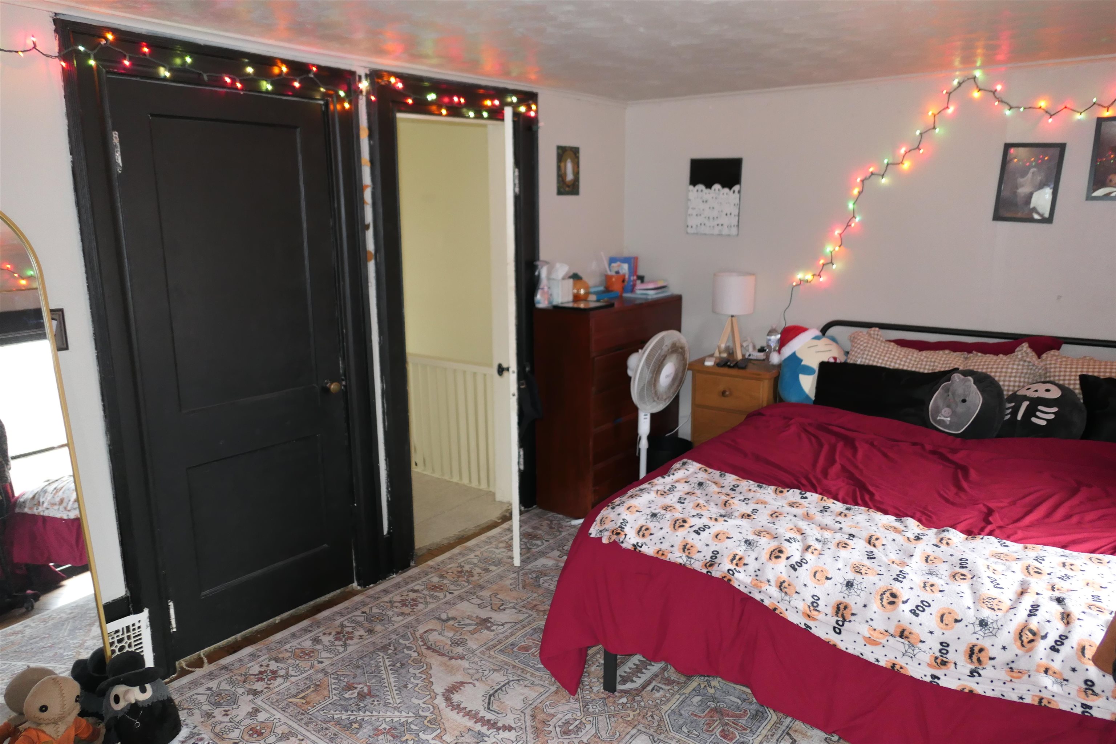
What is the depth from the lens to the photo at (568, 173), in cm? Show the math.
Opposite edges: (568, 146), (567, 195)
Real size across the view ≈ 26.7 cm
Size in the image = √((568 - 567)² + (195 - 146)²) = 49 px
Focal length ≈ 740 px
Depth = focal length × real size / size in the image = 740 × 26.7 / 49 = 403.2 cm
